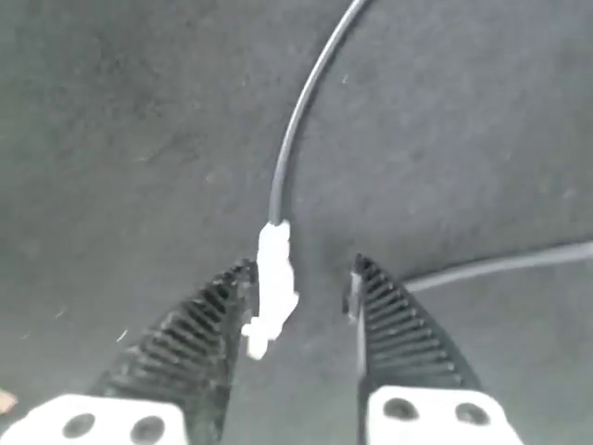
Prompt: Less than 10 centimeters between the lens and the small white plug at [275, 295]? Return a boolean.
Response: false

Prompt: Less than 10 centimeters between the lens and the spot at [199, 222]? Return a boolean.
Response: false

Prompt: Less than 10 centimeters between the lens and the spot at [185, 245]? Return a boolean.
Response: false

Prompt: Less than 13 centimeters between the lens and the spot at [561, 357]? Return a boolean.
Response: false

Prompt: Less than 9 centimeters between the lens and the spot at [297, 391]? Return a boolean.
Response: false

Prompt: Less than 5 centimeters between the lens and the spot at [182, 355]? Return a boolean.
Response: false

